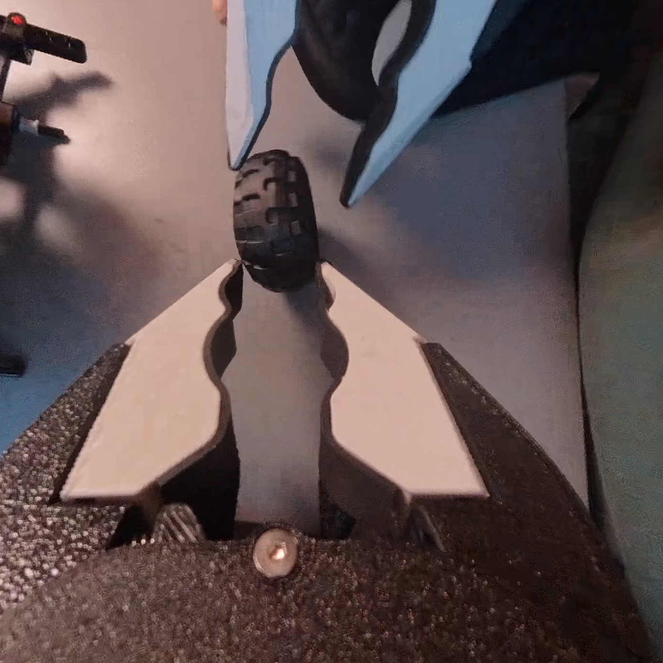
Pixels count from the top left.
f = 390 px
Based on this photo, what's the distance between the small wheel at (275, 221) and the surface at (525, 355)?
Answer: Roughly 13.6 cm in a straight line.
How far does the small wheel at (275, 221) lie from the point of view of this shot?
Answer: It's 12.8 cm away.
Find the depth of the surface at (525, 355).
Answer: 19.5 cm from the camera.
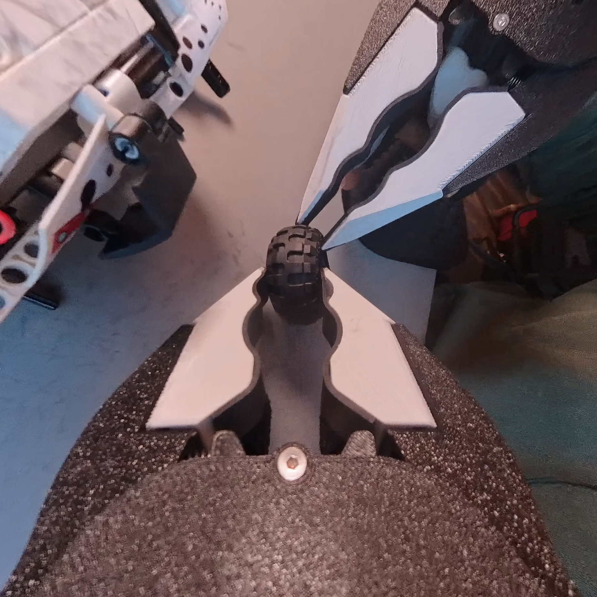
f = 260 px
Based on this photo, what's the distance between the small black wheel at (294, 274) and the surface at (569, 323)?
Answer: Roughly 22.4 cm in a straight line.
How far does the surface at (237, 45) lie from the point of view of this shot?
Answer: It's 19.5 cm away.
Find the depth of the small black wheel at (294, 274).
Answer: 12.6 cm from the camera.
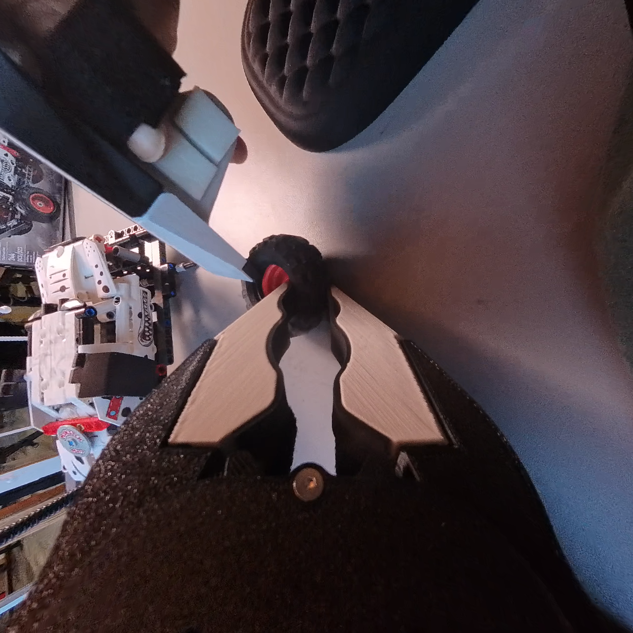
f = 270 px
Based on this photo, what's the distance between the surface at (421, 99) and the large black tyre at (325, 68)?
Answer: Roughly 5.0 cm in a straight line.
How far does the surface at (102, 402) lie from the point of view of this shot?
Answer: It's 15.6 cm away.
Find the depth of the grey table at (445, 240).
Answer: 11.9 cm from the camera.
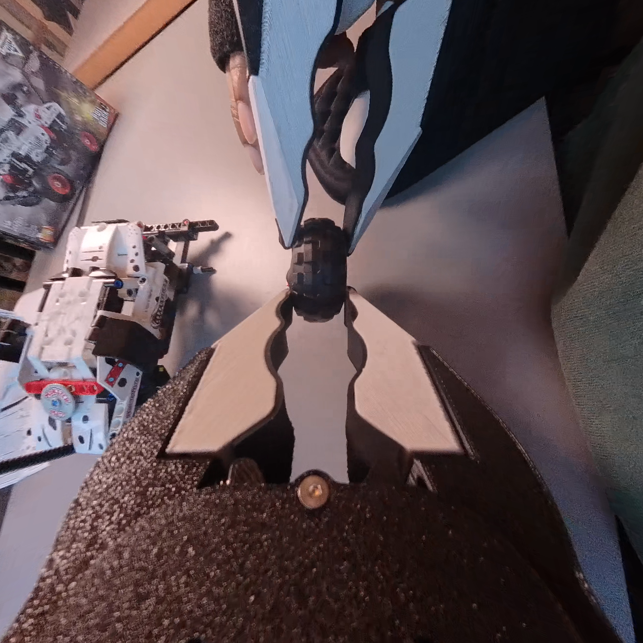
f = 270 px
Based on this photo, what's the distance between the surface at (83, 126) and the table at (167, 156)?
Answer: Roughly 22.5 cm in a straight line.
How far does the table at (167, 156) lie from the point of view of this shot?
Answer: It's 35.4 cm away.
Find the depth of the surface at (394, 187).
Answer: 18.1 cm from the camera.
